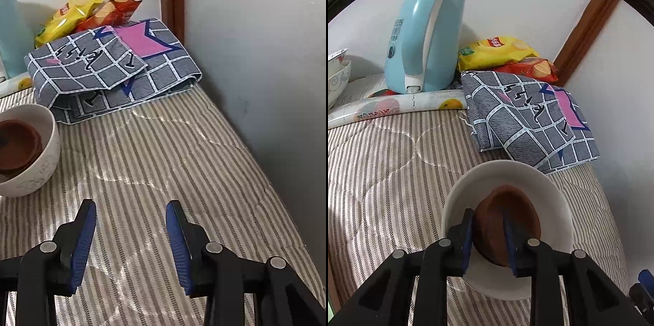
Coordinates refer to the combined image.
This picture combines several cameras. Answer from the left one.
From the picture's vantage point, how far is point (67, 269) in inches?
2.60

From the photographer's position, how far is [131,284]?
7.11 inches

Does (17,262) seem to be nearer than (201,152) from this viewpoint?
Yes

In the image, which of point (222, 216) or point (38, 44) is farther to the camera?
point (38, 44)

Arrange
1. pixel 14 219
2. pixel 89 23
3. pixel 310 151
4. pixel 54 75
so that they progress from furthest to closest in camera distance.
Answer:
pixel 89 23, pixel 310 151, pixel 54 75, pixel 14 219

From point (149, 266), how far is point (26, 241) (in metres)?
0.13

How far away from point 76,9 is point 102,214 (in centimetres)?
41.1

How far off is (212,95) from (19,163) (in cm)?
47.9

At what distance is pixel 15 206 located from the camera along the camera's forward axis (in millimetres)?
215

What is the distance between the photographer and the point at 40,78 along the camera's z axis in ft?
0.87

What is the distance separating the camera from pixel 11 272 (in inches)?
2.31

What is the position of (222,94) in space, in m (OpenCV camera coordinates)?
(0.147, -0.161, 0.499)

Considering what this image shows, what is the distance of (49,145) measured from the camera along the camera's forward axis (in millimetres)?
194

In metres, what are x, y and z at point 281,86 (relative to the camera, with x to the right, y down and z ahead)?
(0.204, -0.122, 0.315)

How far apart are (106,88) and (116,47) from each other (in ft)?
0.29

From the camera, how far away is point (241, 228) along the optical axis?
0.22 metres

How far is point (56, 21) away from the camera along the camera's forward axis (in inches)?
14.31
